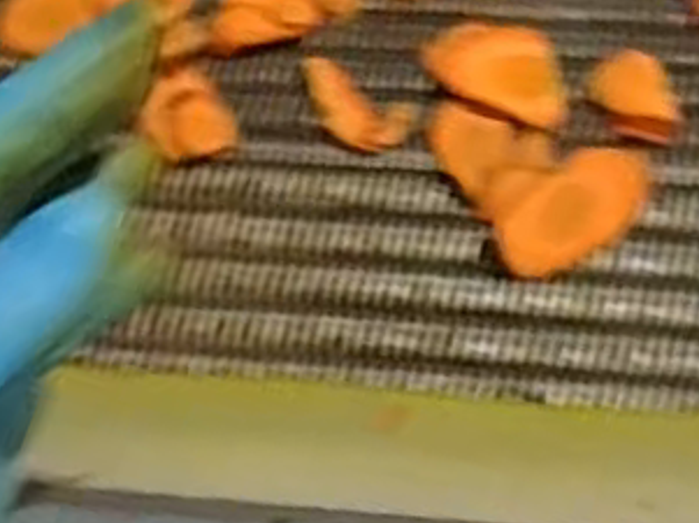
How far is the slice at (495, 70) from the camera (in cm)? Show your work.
Endpoints: (424, 51), (567, 109)
Real size ≈ 6.2 cm
Apparent size = sqrt((567 - 424)^2 + (109 - 51)^2) = 154 px
Focal length ≈ 1330 px
Distance from the camera = focal length * real size / apparent size = 1330 * 6.2 / 154 = 53.5 cm
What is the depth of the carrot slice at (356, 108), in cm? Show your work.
Endpoints: (302, 70), (408, 135)
Real size ≈ 5.0 cm
Apparent size = sqrt((408 - 302)^2 + (135 - 70)^2) = 124 px
Distance from the camera = focal length * real size / apparent size = 1330 * 5.0 / 124 = 53.6 cm
